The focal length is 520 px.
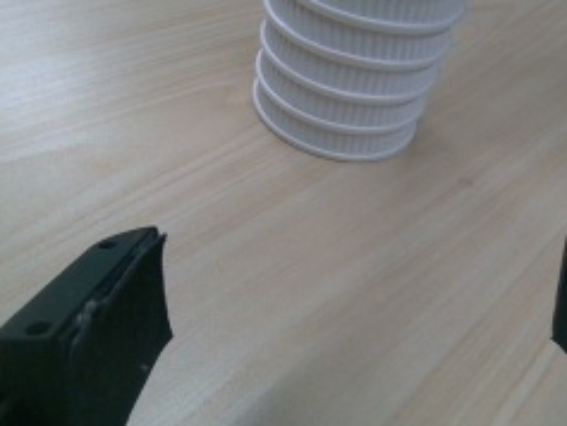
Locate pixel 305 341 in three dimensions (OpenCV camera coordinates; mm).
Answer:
(7, 40, 162)

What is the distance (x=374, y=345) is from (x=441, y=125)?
5.28 inches

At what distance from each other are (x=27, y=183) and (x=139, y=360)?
0.423ft

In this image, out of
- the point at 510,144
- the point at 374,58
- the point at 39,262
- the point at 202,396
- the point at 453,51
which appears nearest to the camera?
the point at 202,396

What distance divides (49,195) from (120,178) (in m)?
0.03

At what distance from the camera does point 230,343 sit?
0.16 meters

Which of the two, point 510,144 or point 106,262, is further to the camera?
point 510,144

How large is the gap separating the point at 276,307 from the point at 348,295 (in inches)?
1.01

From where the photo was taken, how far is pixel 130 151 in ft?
0.68

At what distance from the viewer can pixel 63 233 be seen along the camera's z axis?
17.7 centimetres

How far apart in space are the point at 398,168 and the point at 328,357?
9.9 cm

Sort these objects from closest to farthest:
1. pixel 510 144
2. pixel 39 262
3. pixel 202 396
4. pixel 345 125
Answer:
pixel 202 396, pixel 39 262, pixel 345 125, pixel 510 144

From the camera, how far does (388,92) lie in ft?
0.66

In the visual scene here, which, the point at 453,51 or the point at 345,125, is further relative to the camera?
the point at 453,51

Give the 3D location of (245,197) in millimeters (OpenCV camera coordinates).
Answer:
(-14, -6, 201)

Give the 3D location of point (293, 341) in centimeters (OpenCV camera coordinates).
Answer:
(0.3, 4.0, 16.1)

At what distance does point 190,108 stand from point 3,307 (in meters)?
0.11

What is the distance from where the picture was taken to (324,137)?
0.708 ft

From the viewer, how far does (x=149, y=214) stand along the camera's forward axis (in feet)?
0.62

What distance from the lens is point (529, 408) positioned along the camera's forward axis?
0.16m

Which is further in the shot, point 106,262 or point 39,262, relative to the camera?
point 39,262

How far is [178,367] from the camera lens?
15.0cm

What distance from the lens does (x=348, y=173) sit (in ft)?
0.72
